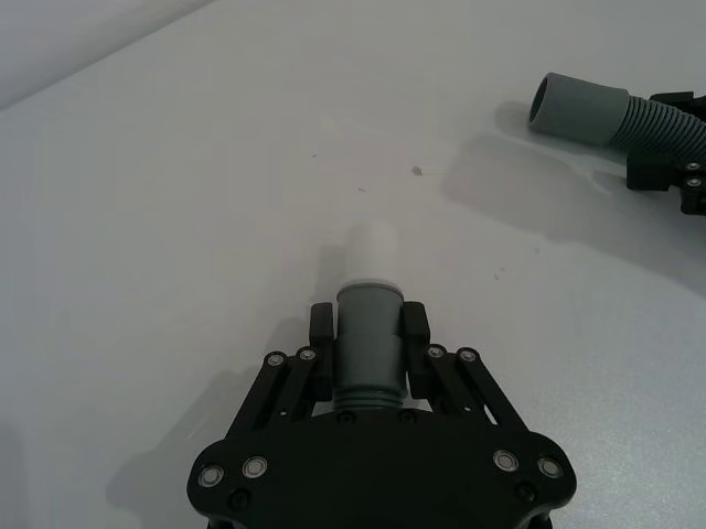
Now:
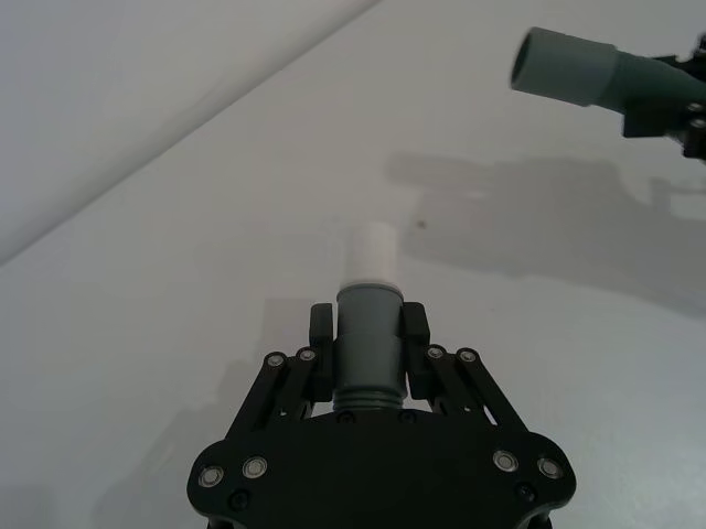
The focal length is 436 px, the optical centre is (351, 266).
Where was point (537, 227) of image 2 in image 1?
[539, 179]
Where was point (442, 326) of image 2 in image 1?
[431, 288]
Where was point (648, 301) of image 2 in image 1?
[658, 267]
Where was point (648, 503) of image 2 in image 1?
[663, 498]
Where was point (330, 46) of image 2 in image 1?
out of view
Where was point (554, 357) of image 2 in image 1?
[559, 328]
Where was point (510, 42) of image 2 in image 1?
out of view
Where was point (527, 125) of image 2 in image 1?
[528, 65]
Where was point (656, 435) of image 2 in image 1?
[671, 419]
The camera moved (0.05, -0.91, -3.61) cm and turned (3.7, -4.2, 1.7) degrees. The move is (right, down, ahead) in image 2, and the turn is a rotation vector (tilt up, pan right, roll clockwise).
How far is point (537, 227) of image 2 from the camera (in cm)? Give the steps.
Same point in image 1: (539, 179)
Lens distortion: small
Corrected for the turn = (539, 179) rotated by (-3.7, 4.2, -1.7) degrees = (573, 199)
Shift in x = 573 − 537 = 36 px
Pixels from centre = 573 − 351 = 222 px
Depth = (focal length × move right − pixels from centre × move ahead) ÷ shift = (436 × 0.05 − 222 × (-3.61)) ÷ 36 = (21.8 − (-801.42)) ÷ 36 = 823.22 ÷ 36 = 22.9 cm
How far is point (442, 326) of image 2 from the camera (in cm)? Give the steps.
Same point in image 1: (431, 288)
Lens distortion: small
Corrected for the turn = (431, 288) rotated by (-3.7, 4.2, -1.7) degrees = (466, 314)
Shift in x = 466 − 442 = 24 px
Pixels from centre = 466 − 351 = 115 px
Depth = (focal length × move right − pixels from centre × move ahead) ÷ shift = (436 × 0.05 − 115 × (-3.61)) ÷ 24 = (21.8 − (-415.15)) ÷ 24 = 436.95 ÷ 24 = 18.2 cm
